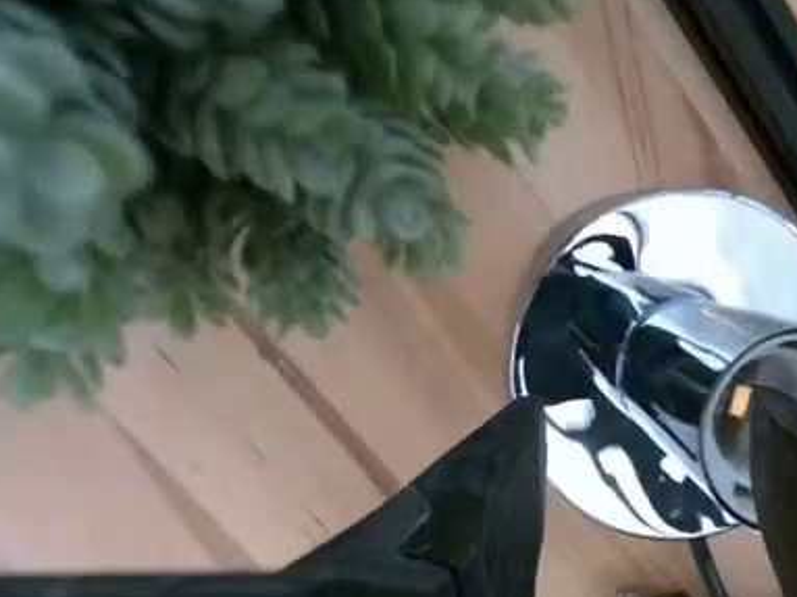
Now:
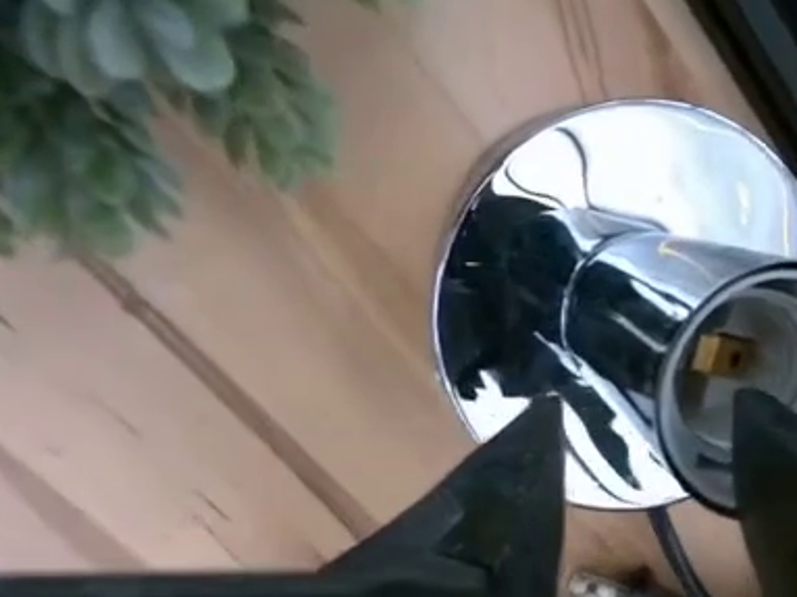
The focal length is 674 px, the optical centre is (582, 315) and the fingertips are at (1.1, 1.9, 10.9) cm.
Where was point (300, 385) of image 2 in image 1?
[398, 425]
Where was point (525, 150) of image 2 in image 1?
[591, 229]
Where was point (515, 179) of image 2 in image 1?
[581, 252]
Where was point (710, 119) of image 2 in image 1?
[749, 206]
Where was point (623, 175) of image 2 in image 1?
[673, 251]
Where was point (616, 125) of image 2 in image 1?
[670, 210]
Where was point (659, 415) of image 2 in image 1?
[702, 451]
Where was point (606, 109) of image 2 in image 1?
[662, 197]
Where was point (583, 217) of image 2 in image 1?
[638, 283]
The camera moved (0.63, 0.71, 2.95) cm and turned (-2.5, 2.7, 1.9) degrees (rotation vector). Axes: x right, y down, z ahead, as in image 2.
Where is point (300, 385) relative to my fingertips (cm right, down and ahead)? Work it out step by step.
Same point in image 1: (398, 425)
Lens distortion: small
Without the rotation = (398, 425) rotated by (2.5, -2.7, -1.9) degrees = (368, 403)
Disparity in x = 368 − 300 = 68 px
Pixels from centre = 368 − 582 = -214 px
Depth = (focal length × move right − pixels from centre × move ahead) ÷ disparity = (674 × 0.63 − (-214) × 2.95) ÷ 68 = (424.62 − (-631.3)) ÷ 68 = 1055.92 ÷ 68 = 15.5 cm
Right of the camera = (x − centre x) × depth ÷ focal length = (300 − 582) × 15.5 ÷ 674 = -6.5 cm
Down from the camera = (y − centre y) × depth ÷ focal length = (385 − 315) × 15.5 ÷ 674 = 1.6 cm
Offset = (right, down, depth) − fingertips = (-6.5, 1.6, 15.5) − (1.1, 1.9, 10.9) = (-7.6, -0.3, 4.6) cm
Would closing now pinch that exact spot? no
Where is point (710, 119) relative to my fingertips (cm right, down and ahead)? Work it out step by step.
Same point in image 1: (749, 206)
Lens distortion: small
Without the rotation = (749, 206) rotated by (2.5, -2.7, -1.9) degrees = (713, 172)
Disparity in y = 172 − 119 = 53 px
Pixels from centre = 172 − 315 = -143 px
Depth = (focal length × move down − pixels from centre × move ahead) ÷ disparity = (674 × 0.71 − (-143) × 2.95) ÷ 53 = (478.54 − (-421.85)) ÷ 53 = 900.39 ÷ 53 = 17.0 cm
Right of the camera = (x − centre x) × depth ÷ focal length = (710 − 582) × 17.0 ÷ 674 = 3.2 cm
Down from the camera = (y − centre y) × depth ÷ focal length = (119 − 315) × 17.0 ÷ 674 = -4.9 cm
Offset = (right, down, depth) − fingertips = (3.2, -4.9, 17.0) − (1.1, 1.9, 10.9) = (2.1, -6.8, 6.1) cm
Would closing now pinch that exact spot? no
